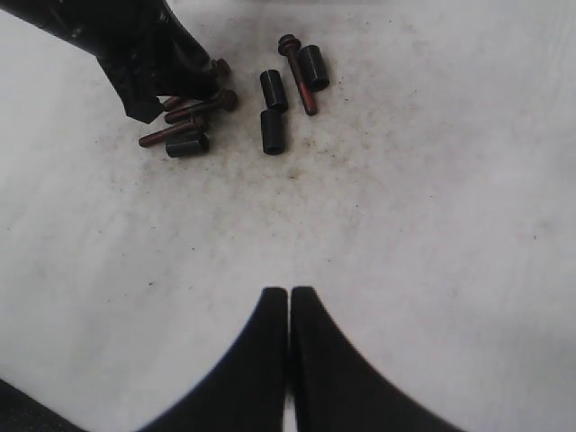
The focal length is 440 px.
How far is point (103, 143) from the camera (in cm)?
44.1
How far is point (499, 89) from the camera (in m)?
0.314
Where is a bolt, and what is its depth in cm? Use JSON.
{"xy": [289, 45], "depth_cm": 37.6}
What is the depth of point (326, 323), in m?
0.094
